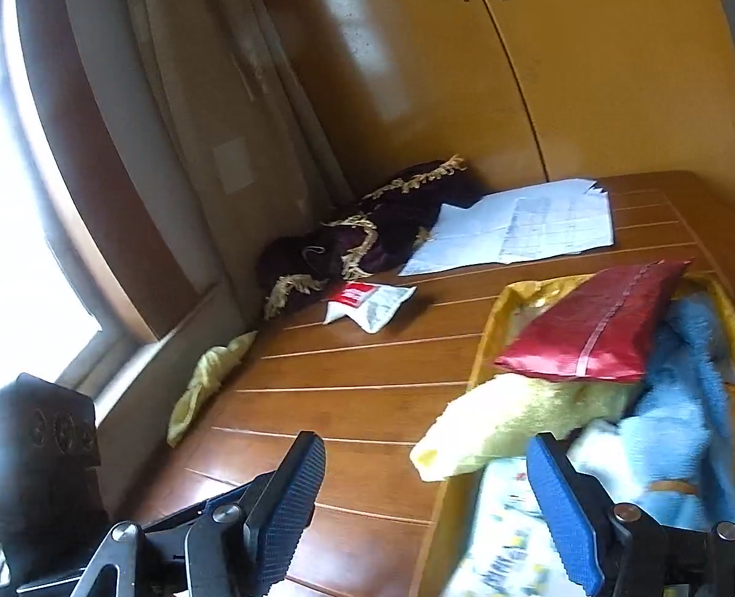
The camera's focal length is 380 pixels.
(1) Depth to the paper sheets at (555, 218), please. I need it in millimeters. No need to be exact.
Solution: 482
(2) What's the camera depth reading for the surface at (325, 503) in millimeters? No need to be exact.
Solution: 255
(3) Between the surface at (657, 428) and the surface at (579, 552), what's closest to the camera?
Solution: surface at (579, 552)
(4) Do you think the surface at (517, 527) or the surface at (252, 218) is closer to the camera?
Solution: surface at (517, 527)
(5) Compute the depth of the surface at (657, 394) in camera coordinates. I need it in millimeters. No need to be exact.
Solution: 156
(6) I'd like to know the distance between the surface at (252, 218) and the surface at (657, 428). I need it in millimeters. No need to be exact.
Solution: 614
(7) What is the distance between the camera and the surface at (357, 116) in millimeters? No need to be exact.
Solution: 705
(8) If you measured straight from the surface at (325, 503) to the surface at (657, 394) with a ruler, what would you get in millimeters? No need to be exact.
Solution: 238
